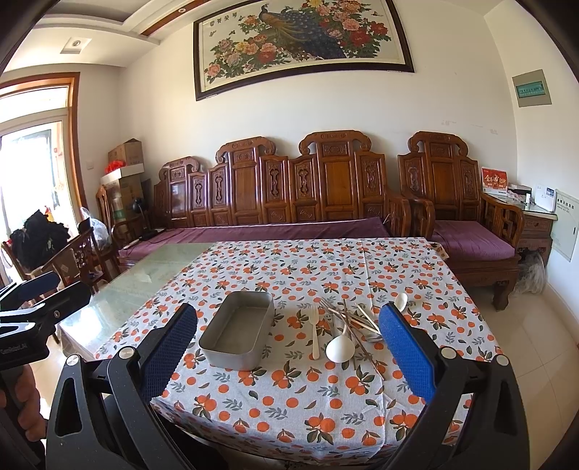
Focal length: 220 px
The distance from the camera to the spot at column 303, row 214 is 1.61 m.
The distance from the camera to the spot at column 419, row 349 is 0.07 m.
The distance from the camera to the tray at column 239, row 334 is 0.48 m.
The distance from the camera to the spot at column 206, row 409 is 0.30 m.
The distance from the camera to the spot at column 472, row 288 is 0.88 m.
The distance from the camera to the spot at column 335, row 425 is 0.26 m.
